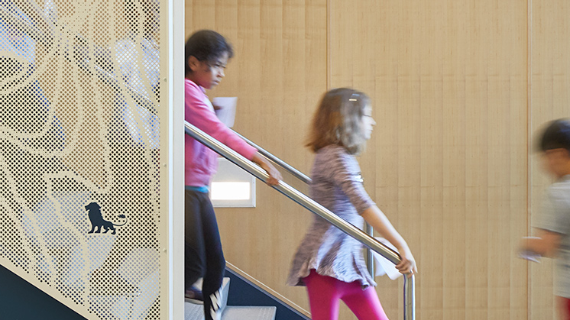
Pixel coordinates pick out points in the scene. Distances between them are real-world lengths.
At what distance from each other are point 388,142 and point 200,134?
6.32ft

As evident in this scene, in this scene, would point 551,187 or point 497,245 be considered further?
point 497,245

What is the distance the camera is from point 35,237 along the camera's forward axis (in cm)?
226

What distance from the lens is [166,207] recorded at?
2.20 m

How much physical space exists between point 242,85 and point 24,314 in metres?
2.21

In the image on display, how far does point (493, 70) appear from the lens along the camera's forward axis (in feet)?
13.6

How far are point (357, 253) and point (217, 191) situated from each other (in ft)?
6.22

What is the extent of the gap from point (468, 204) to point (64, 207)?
2589mm

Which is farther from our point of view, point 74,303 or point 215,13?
point 215,13

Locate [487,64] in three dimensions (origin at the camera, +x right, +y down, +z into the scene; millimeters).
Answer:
(1168, -552, 4147)

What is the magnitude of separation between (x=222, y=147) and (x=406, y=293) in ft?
2.57

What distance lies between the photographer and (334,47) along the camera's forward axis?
4218mm

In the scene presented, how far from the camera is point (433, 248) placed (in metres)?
4.20

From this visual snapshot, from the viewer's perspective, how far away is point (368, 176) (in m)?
4.23

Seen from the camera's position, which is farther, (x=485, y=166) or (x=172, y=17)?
(x=485, y=166)

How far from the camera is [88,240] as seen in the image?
225 centimetres

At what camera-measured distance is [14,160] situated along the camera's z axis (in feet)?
7.40

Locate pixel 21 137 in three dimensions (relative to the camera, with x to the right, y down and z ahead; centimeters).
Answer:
(-76, -7, 225)

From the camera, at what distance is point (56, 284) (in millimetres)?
2257

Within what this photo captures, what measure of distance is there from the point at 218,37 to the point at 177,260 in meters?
0.93

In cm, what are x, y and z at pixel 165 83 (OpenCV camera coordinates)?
(-34, -22, 220)
